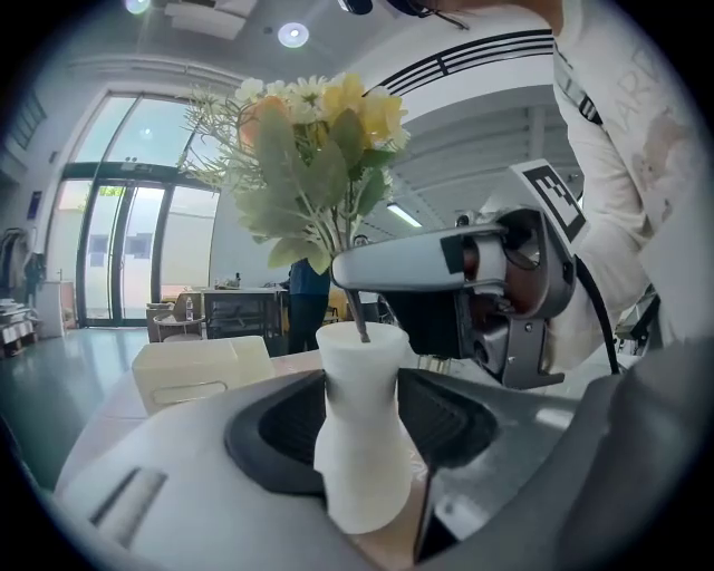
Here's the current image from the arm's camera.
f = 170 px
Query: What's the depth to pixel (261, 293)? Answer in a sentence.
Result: The depth is 5.0 feet.
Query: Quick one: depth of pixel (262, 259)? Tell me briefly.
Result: Depth: 9.1 feet.
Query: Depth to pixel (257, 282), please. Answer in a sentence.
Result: I'd say 9.0 feet.
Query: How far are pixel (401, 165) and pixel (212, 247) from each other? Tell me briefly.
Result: Just about 10.3 feet.
